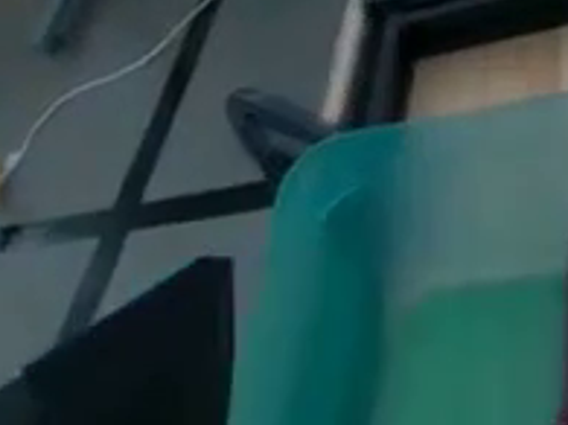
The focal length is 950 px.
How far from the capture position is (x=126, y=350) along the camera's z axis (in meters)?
0.081

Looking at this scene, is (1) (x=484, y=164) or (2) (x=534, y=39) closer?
(1) (x=484, y=164)

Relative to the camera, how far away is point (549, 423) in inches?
9.81

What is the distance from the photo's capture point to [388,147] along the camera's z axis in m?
0.262

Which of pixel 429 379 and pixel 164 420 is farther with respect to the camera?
pixel 429 379

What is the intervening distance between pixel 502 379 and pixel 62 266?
1.421m

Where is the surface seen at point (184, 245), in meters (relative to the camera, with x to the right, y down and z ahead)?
(-0.152, 0.051, 1.511)

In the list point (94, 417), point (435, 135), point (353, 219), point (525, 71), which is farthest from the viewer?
point (525, 71)

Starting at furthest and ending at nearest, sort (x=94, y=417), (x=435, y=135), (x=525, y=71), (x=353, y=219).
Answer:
(x=525, y=71), (x=353, y=219), (x=435, y=135), (x=94, y=417)

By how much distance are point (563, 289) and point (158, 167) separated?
1.460 meters

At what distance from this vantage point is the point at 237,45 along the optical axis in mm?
1835

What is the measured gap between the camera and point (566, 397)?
245 mm

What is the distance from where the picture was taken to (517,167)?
0.845 feet

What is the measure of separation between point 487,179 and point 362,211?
0.129 feet

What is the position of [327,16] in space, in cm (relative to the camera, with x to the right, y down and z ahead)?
(8.4, -36.7, 174.3)

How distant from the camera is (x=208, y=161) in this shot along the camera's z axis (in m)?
1.629

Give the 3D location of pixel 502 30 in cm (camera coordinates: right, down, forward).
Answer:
(8.7, -7.2, 36.5)

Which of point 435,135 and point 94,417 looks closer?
point 94,417

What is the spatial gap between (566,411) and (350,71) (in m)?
0.172

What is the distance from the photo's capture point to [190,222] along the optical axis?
5.059 ft

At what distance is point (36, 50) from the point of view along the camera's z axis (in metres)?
2.216

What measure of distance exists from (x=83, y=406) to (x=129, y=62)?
195.4 cm

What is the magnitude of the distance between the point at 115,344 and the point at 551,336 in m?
0.205
